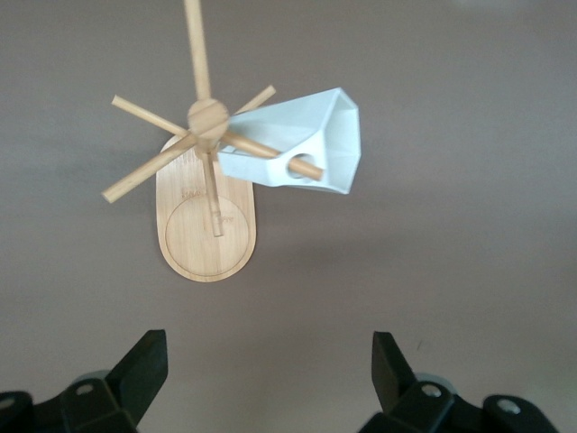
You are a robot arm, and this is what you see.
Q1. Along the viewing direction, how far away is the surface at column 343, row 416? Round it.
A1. 60 centimetres.

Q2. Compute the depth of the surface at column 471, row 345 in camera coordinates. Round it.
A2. 66 centimetres.

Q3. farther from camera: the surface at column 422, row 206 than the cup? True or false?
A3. True.

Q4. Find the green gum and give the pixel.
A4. I can't see the green gum here.

